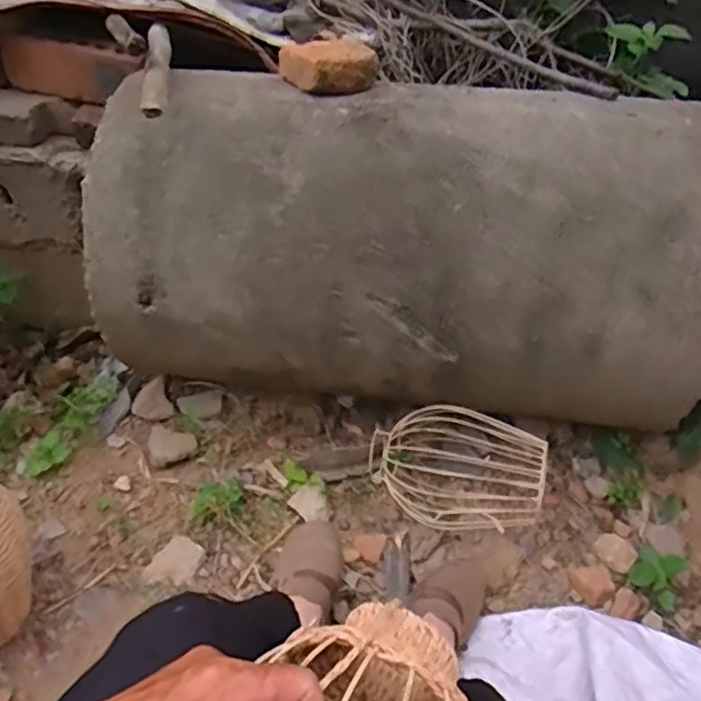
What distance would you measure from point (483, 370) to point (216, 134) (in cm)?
49.2

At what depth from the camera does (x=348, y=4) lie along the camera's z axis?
1.326 meters

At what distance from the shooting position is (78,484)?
1083mm

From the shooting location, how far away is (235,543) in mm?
999

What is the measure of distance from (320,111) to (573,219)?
0.375 m

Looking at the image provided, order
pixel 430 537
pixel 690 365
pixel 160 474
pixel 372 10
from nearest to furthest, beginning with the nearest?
1. pixel 690 365
2. pixel 430 537
3. pixel 160 474
4. pixel 372 10

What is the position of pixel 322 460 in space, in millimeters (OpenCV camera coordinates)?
(-45, 174, 1059)

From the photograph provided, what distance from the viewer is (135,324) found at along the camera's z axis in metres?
0.981

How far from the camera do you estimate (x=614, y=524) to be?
105.5cm

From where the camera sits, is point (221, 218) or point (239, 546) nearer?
point (221, 218)

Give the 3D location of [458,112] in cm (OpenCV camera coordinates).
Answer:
(15.0, -33.0, 93.4)

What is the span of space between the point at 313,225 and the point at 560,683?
665mm

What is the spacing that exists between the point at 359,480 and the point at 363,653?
0.695 meters

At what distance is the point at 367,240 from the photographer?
2.912 ft

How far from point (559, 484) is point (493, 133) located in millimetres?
569

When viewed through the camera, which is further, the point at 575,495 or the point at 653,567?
the point at 575,495

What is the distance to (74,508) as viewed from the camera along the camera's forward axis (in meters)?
1.045

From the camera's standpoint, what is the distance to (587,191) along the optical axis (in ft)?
2.853

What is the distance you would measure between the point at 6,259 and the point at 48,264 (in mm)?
94

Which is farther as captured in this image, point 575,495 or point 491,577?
point 575,495

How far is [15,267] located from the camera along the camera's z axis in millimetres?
1289

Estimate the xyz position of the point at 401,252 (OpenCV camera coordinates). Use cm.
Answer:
(6.6, -12.8, 88.1)

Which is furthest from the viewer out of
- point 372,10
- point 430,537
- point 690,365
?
point 372,10
